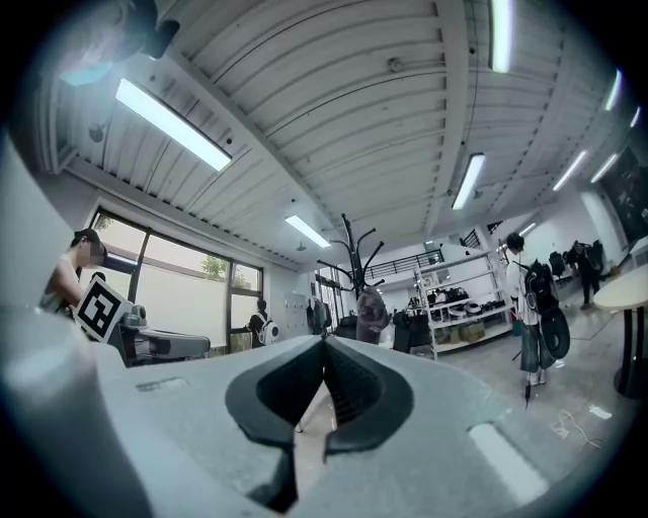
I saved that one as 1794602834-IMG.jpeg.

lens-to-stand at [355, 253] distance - 0.8 metres.
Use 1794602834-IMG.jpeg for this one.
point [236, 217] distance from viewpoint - 2.2 metres.
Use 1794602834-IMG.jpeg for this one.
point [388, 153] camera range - 1.5 metres.
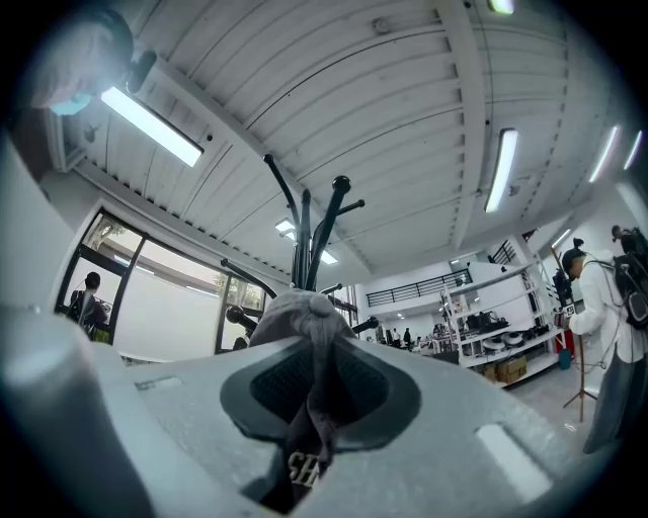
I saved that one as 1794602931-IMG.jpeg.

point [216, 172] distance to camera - 1.3 metres.
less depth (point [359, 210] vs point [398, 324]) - Point [359, 210].
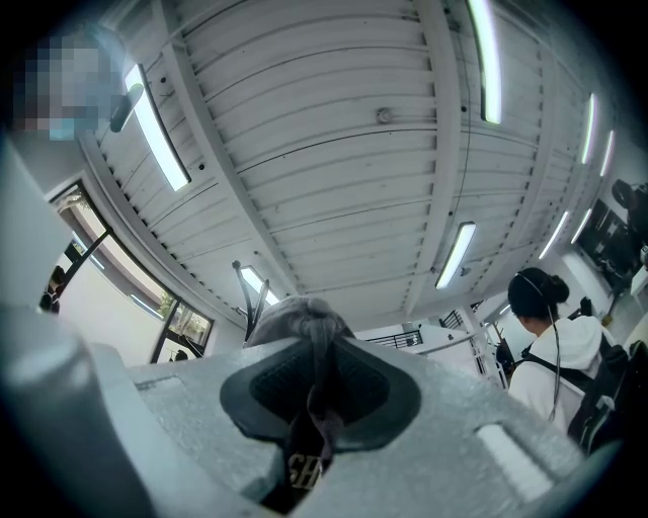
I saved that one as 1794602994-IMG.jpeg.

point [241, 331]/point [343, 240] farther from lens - Point [241, 331].
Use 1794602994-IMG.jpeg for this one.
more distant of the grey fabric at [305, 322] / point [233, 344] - Point [233, 344].
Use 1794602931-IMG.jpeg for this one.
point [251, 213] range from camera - 1.9 metres.
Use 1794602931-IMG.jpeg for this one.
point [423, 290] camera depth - 5.0 metres.
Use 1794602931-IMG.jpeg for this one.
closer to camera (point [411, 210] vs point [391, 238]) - Point [411, 210].
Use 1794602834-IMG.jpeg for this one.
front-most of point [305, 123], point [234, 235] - Point [305, 123].
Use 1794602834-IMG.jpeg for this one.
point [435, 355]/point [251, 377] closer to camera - Point [251, 377].
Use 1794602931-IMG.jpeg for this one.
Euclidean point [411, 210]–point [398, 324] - 4.9 metres.
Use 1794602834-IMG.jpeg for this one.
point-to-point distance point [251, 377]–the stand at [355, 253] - 0.8 metres.
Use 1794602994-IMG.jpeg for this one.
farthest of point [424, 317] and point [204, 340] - Point [424, 317].
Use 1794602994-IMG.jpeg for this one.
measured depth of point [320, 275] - 2.2 metres.
